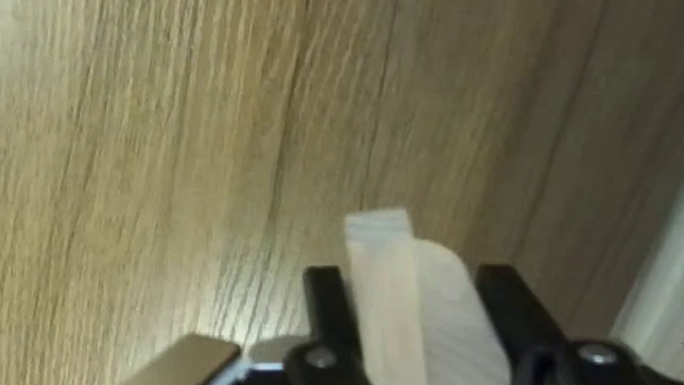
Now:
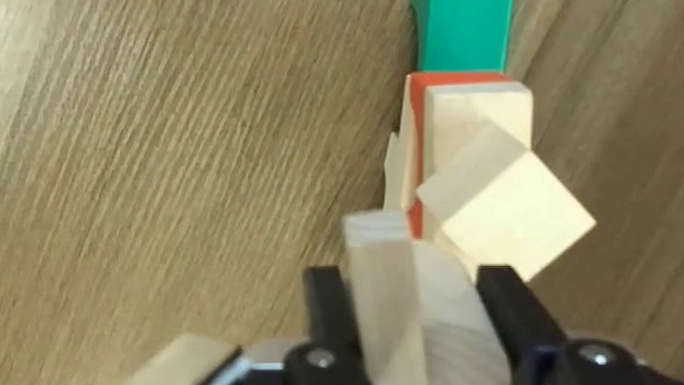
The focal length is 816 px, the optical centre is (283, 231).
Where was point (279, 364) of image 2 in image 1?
on the gripper
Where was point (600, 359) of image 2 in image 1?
on the gripper
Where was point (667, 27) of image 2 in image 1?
out of view
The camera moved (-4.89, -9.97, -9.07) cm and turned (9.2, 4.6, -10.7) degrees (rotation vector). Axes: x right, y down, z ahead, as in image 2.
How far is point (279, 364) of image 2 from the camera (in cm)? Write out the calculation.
In image 1: it moves with the camera, so can't triangulate
Estimated depth ≈ 13.3 cm
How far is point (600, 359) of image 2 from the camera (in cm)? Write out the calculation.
In image 1: it moves with the camera, so can't triangulate
Estimated depth ≈ 12.2 cm
